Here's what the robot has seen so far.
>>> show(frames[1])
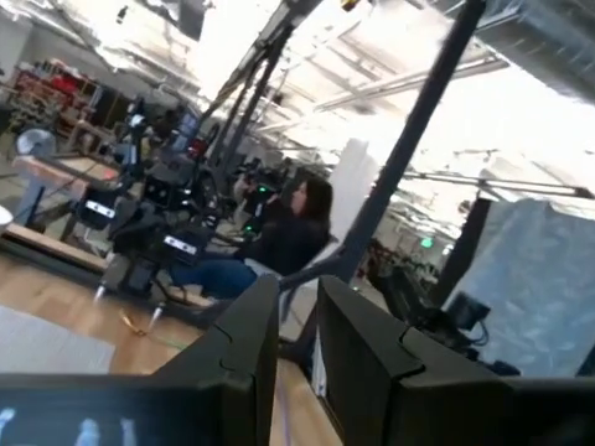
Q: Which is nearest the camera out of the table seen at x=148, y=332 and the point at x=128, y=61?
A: The table seen at x=148, y=332 is in front.
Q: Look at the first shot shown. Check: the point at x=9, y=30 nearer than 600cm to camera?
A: yes
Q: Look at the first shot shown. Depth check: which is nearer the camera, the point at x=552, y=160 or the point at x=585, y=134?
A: That's the point at x=585, y=134.
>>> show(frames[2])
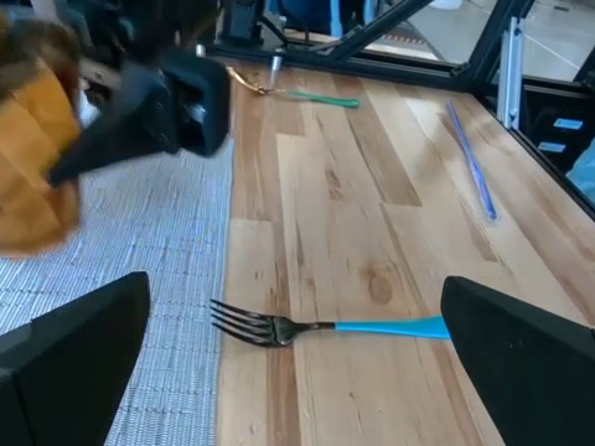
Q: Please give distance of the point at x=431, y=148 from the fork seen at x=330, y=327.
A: They're about 31cm apart.
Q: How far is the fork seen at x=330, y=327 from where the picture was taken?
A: 25cm, roughly.
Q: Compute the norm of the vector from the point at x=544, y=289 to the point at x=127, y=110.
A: The distance is about 33cm.
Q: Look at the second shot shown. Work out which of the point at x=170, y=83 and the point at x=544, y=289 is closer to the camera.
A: The point at x=170, y=83 is closest.
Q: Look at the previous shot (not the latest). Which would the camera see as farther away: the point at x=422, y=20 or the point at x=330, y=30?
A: The point at x=330, y=30.
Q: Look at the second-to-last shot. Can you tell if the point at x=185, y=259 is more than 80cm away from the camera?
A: no
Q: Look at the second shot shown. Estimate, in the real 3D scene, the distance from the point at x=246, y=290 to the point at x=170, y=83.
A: About 13cm.
